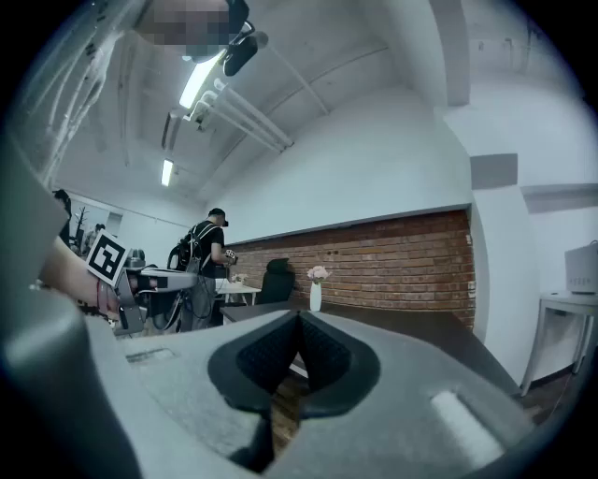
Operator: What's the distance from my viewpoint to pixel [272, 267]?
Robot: Around 1.58 metres
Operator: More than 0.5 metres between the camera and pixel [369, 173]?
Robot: Yes
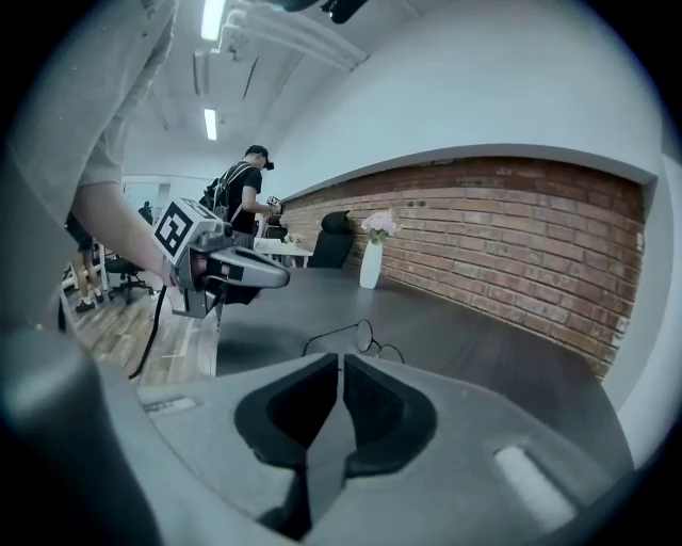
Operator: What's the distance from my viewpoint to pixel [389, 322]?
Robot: Around 0.39 metres
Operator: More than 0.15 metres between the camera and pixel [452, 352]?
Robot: Yes
